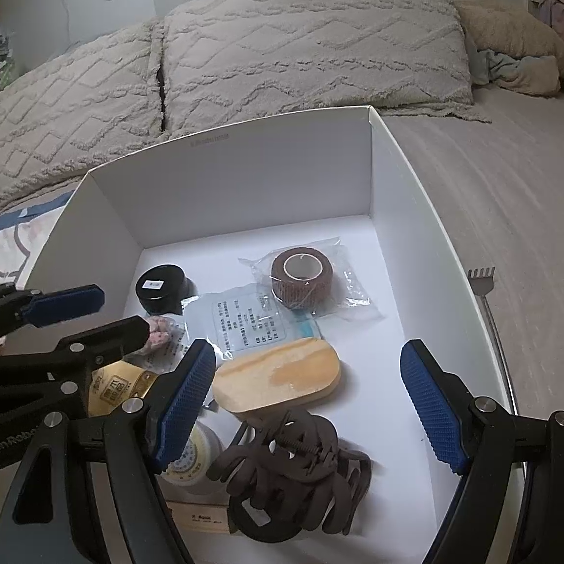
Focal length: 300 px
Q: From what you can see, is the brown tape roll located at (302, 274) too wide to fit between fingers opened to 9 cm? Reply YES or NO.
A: NO
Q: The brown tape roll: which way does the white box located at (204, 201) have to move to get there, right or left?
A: right
